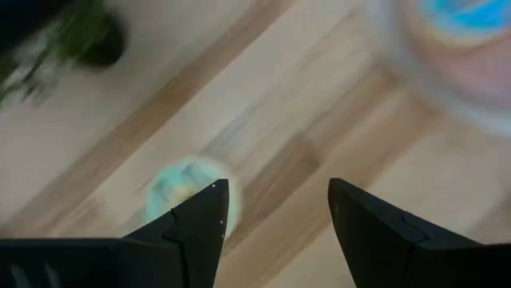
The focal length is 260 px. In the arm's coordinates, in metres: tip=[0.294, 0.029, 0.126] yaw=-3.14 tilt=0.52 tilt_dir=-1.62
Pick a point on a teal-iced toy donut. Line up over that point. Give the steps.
Teal-iced toy donut: pixel (457, 23)
Going straight down, the gripper lands at: (265, 191)
Gap right in the picture: about 0.155 m
Gap up in the picture: about 0.134 m
Picture right, in the arm's axes = (cos(yaw), sin(yaw)) = (cos(-3.14), sin(-3.14)) = (-1.000, -0.002)
Picture up, in the arm's axes = (-sin(yaw), cos(yaw)) = (0.002, -1.000)
Move = gap right * picture right + gap up * picture up = 0.155 * (-1.000, -0.002) + 0.134 * (0.002, -1.000) = (-0.155, -0.134) m
Target = tip + move = (0.294, 0.029) + (-0.155, -0.134) = (0.139, -0.105) m
Distance to move = sqrt((-0.155)^2 + (-0.134)^2) = 0.205 m
Lined up to begin with (within 0.02 m)? 0.205 >= 0.02, so no
